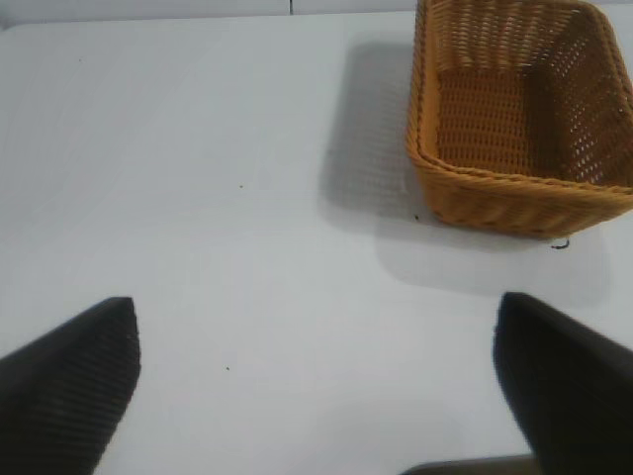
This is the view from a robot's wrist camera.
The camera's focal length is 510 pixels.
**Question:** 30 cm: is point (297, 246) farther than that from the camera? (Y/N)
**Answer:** Y.

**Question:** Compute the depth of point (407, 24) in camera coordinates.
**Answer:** Approximately 60.1 cm.

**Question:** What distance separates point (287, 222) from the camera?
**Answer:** Approximately 40.8 cm.

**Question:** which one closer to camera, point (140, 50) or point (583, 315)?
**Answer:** Point (583, 315).

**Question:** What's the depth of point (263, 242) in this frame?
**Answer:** Approximately 39.4 cm.

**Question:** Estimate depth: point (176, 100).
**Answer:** Approximately 50.3 cm.

